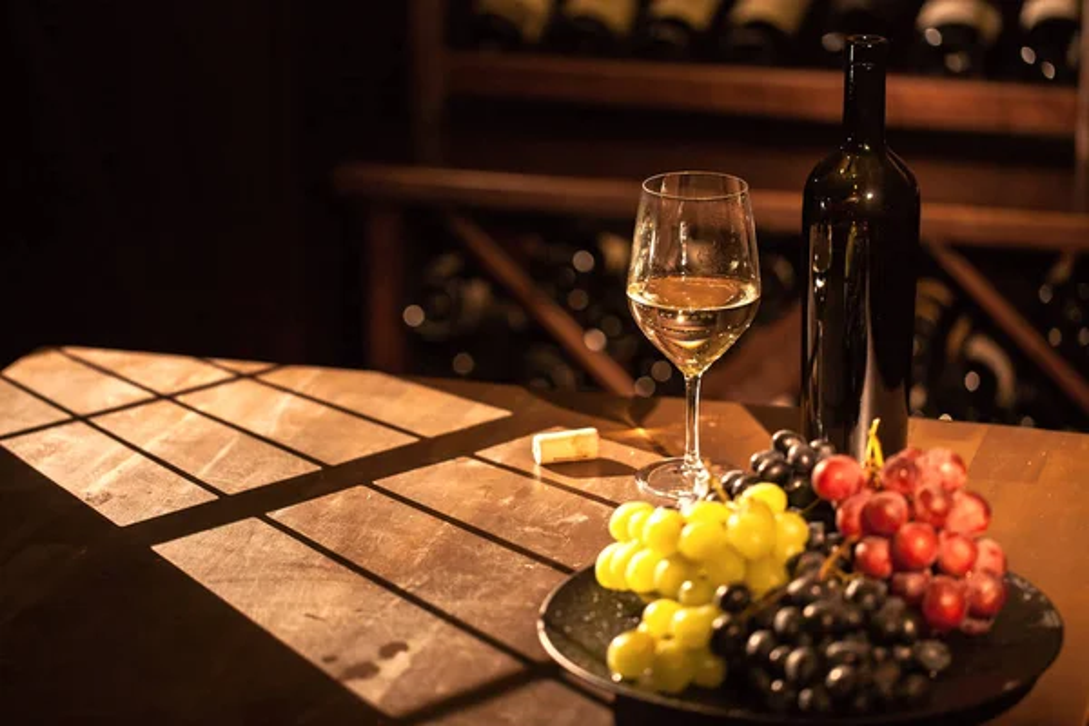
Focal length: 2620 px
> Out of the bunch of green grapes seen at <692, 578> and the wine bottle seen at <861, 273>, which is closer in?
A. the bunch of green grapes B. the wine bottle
A
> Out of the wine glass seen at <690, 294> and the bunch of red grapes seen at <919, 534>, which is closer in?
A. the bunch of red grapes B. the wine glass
A
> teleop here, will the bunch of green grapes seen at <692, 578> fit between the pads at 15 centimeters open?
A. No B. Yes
B
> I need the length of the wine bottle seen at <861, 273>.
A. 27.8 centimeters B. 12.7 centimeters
A
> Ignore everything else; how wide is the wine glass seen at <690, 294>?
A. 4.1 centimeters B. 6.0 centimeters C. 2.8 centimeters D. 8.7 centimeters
D
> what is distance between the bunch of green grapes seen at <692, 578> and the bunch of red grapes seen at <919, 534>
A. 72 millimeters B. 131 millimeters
B
